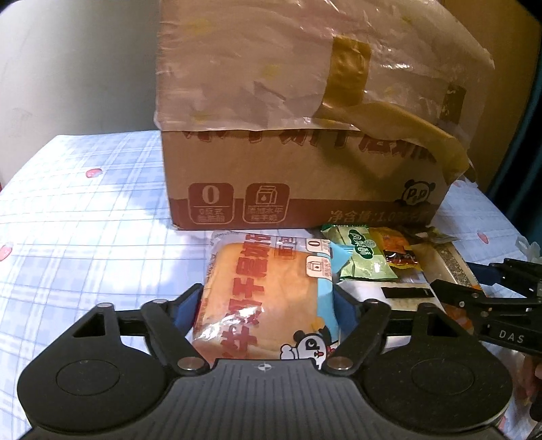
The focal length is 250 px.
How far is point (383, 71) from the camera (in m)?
0.14
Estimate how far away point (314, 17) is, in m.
0.11
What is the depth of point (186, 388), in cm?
4.9
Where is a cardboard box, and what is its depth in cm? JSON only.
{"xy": [236, 179], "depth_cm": 18.8}
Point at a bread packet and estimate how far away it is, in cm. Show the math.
Pixel: (268, 295)
Opposite edges: (202, 296), (333, 307)
Size in pixels = √((333 - 202)² + (307 - 296)²) = 131 px
True size ≈ 6.9 cm
Distance from the camera = focal length · true size / size in pixels = 250 · 6.9 / 131 = 13.2 cm
